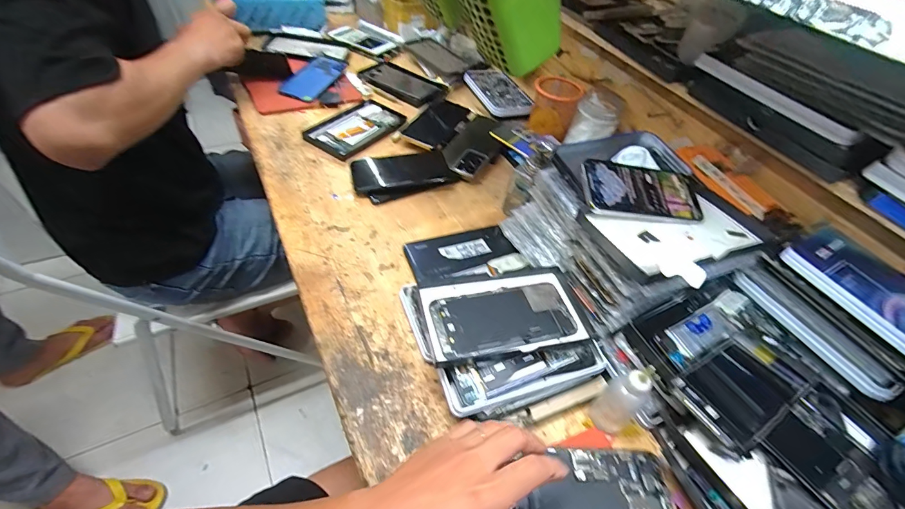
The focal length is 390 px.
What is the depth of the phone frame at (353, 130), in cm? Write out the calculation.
Edges: (302, 134), (405, 118)
Physical size across the view ≈ 19.4 cm
Apparent size = √((405 - 302)² + (134 - 118)²) = 104 px
Depth = focal length · physical size / apparent size = 390 · 19.4 / 104 = 72.7 cm
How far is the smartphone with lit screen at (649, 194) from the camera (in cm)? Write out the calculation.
Edges: (584, 186), (697, 198)
Physical size across the view ≈ 13.3 cm
Apparent size = √((697 - 584)² + (198 - 186)²) = 114 px
Depth = focal length · physical size / apparent size = 390 · 13.3 / 114 = 45.5 cm
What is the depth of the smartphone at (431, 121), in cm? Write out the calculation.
Edges: (413, 144), (460, 105)
Physical size across the view ≈ 11.9 cm
Apparent size = √((460 - 413)² + (144 - 105)²) = 61 px
Depth = focal length · physical size / apparent size = 390 · 11.9 / 61 = 76.1 cm
